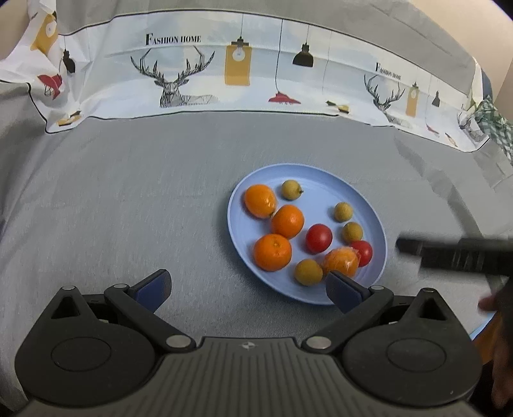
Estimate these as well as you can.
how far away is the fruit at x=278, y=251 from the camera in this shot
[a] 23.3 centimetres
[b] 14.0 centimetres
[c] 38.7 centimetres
[a]
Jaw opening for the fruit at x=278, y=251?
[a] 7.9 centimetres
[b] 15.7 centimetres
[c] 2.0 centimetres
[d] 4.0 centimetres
[d]
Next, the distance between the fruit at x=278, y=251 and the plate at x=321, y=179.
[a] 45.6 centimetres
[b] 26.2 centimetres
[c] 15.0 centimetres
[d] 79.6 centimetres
[c]
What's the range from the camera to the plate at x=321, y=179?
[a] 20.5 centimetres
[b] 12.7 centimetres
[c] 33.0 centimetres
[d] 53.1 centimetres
[c]
